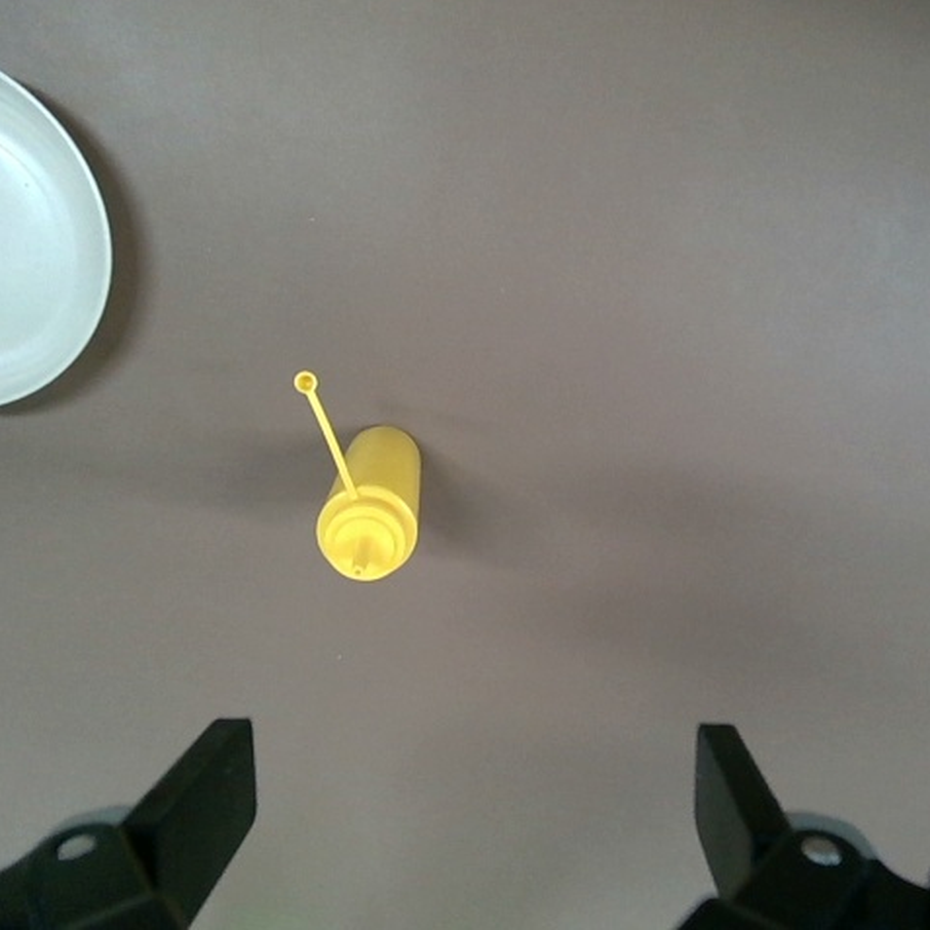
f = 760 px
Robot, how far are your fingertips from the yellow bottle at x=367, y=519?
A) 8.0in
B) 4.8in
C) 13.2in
A)
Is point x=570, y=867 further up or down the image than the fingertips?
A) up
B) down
B)
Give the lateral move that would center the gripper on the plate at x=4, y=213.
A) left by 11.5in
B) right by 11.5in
A)
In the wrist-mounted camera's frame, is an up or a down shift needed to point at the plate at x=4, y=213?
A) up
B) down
A)
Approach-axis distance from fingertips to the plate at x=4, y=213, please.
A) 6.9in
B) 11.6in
B)
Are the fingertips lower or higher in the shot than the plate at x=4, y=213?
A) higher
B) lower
B)
